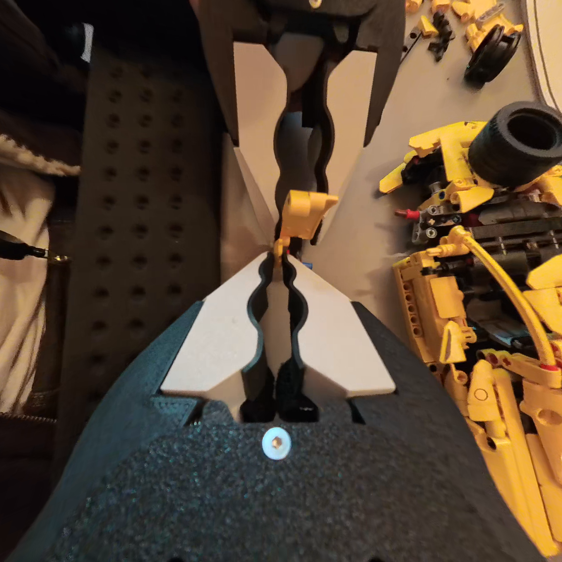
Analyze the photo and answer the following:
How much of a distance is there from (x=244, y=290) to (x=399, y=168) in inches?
6.60

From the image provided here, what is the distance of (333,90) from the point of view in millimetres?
119

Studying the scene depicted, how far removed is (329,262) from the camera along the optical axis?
0.18 meters

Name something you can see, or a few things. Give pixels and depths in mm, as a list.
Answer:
- car (486,319): 154 mm
- black tyre (517,145): 126 mm
- wheel (493,51): 183 mm
- panel (304,214): 114 mm
- connector (281,248): 140 mm

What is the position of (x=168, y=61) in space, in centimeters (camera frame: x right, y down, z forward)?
(-8.7, -17.0, 18.3)

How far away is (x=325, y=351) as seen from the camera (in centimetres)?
7.5

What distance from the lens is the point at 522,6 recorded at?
21.4 cm

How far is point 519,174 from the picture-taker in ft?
0.44

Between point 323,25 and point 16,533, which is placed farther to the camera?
point 16,533

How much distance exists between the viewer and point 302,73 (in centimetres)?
13.5

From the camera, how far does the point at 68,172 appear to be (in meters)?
0.19

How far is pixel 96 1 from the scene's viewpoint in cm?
16.9

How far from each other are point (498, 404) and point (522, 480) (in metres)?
0.04

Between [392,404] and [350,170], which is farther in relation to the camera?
[350,170]

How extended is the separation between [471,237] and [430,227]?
0.079ft

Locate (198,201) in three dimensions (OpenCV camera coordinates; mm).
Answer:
(-59, -58, 170)

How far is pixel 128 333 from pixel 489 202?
255 millimetres

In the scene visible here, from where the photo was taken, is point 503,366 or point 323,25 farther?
point 503,366
